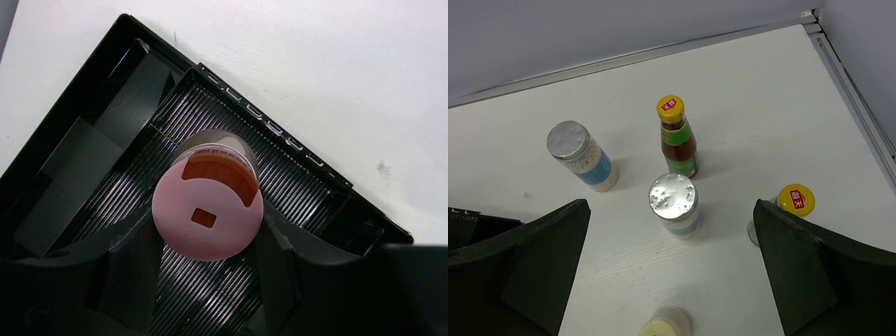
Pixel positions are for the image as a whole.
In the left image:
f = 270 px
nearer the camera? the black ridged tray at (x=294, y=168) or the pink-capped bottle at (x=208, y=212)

The pink-capped bottle

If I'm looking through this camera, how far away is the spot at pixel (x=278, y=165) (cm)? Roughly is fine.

Around 32 cm

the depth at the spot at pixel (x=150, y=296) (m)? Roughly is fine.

Around 0.11 m

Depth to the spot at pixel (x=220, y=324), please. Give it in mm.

Around 315 mm

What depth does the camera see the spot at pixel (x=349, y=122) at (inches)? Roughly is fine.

Around 13 in

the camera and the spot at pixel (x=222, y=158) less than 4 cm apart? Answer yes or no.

No

